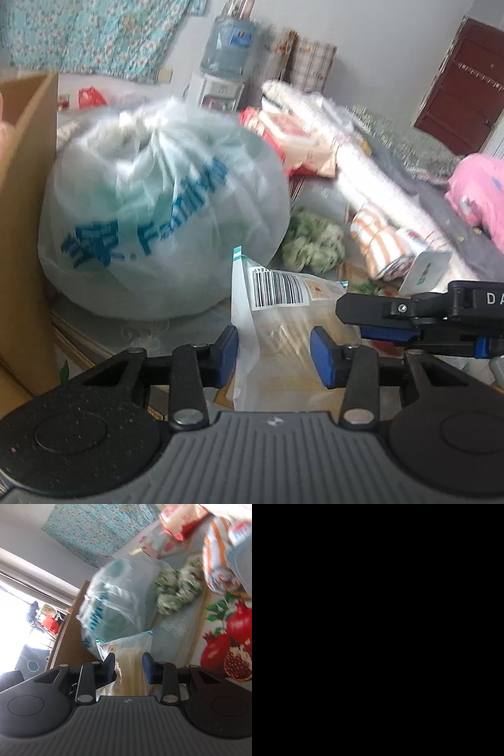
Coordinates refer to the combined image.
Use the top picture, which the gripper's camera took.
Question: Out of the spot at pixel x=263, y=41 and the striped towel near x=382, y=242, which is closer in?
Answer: The striped towel near x=382, y=242.

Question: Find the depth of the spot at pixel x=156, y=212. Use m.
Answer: Approximately 0.166 m.

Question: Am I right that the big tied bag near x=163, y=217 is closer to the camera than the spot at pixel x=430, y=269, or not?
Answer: Yes.

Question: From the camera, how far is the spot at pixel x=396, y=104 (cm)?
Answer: Approximately 227.7 cm.

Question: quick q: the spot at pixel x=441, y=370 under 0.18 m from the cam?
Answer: Yes.

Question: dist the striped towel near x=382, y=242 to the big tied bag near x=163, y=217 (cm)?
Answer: Approximately 21.2 cm.

